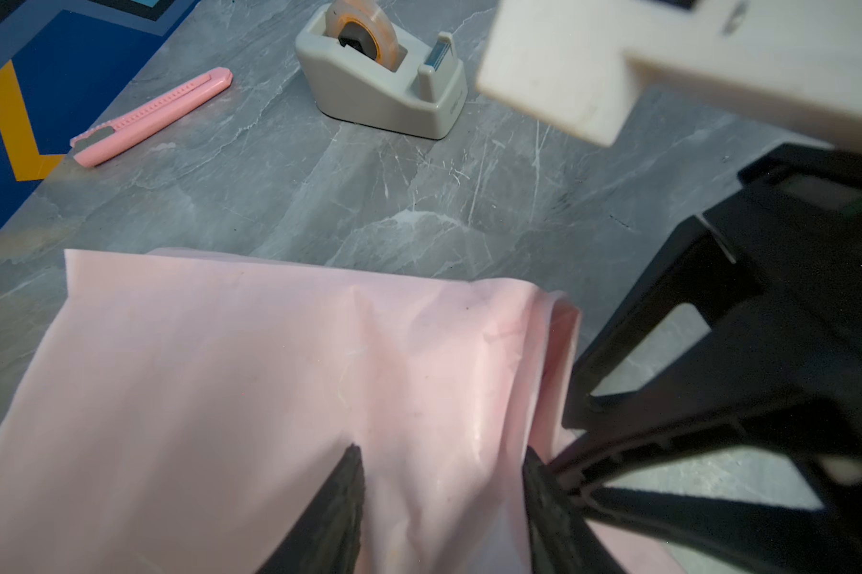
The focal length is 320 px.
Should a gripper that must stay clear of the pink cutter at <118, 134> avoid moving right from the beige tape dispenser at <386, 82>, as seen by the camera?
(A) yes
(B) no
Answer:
B
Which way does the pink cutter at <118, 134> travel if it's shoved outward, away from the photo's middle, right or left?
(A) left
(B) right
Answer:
A
